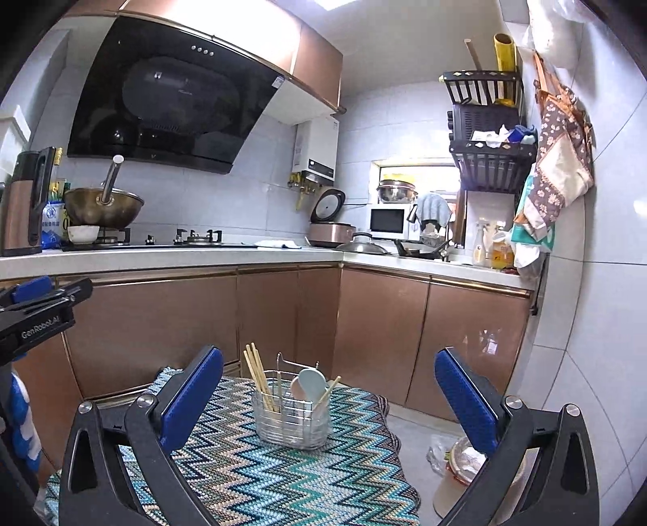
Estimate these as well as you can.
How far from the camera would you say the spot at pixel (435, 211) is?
The distance between the lens and the spot at pixel (435, 211) is 1281 mm.
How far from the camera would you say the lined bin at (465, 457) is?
The distance between the lens and the lined bin at (465, 457) is 546 mm.
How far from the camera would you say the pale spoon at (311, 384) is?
The distance between the lens and the pale spoon at (311, 384) is 404 mm.
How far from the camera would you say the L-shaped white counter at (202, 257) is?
The distance between the lens and the L-shaped white counter at (202, 257) is 646 mm.
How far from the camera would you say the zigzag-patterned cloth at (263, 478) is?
The distance between the lens and the zigzag-patterned cloth at (263, 478) is 307 mm.
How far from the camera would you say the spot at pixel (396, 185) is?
The distance between the lens and the spot at pixel (396, 185) is 1598 mm.
